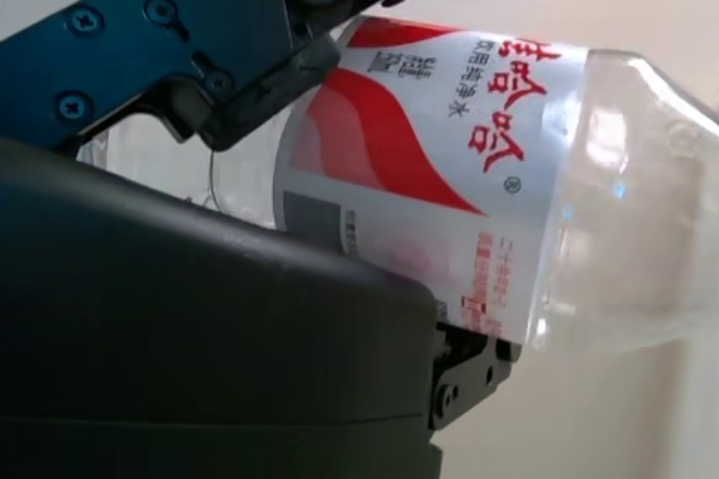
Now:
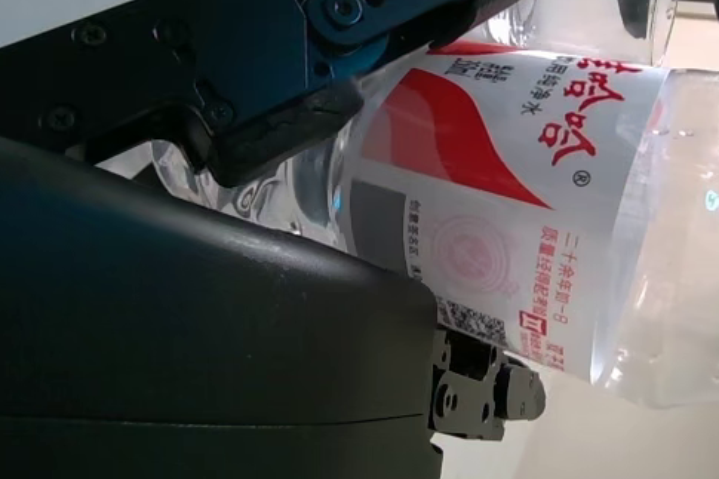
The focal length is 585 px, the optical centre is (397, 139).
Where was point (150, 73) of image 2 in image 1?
moved
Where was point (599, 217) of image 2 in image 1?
moved
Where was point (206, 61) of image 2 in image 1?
moved
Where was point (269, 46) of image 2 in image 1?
moved
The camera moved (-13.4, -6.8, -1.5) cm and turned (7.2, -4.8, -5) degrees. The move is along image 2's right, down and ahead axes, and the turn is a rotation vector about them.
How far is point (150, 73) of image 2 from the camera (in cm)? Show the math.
In image 1: it moved, so can't triangulate
Estimated depth ≈ 7.2 cm
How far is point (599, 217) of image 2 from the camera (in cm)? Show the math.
In image 1: it moved, so can't triangulate
Estimated depth ≈ 8.2 cm
